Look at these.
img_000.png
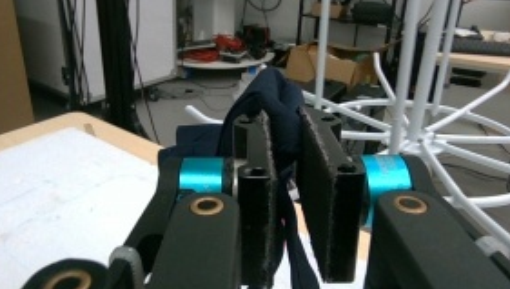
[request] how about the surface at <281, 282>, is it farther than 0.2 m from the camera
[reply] Yes.
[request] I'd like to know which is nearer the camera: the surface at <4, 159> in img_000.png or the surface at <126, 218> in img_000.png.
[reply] The surface at <126, 218> in img_000.png.
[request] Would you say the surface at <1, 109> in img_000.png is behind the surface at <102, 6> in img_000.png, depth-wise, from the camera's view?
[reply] Yes.
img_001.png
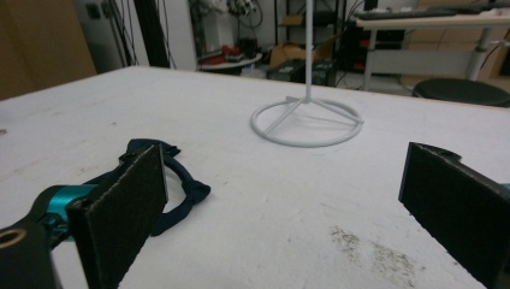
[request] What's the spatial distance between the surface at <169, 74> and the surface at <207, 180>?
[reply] ~0.44 m.
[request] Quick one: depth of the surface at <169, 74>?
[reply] ~0.60 m.
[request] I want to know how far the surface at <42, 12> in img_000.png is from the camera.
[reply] ~2.06 m.
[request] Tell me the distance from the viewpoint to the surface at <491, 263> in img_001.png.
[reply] ~0.06 m.
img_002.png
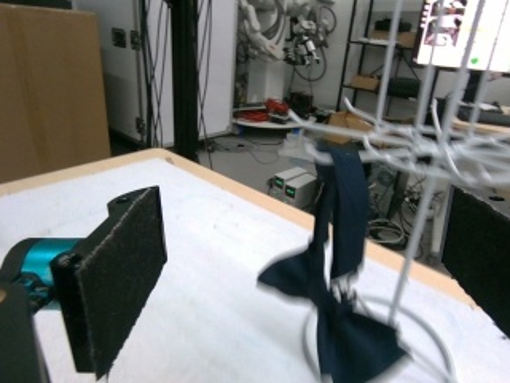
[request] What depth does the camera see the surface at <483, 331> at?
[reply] ~0.35 m.
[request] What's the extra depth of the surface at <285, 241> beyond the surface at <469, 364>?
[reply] ~0.16 m.
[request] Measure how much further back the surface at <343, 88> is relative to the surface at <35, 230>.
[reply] ~2.94 m.
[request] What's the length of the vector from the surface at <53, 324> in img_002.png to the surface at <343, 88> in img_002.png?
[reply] ~3.45 m.
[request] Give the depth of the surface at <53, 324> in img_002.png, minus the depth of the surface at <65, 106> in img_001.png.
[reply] -0.11 m.
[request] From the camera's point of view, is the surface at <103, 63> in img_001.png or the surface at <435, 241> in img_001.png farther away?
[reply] The surface at <103, 63> in img_001.png.
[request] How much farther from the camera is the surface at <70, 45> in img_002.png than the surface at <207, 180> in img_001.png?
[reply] 1.51 m.
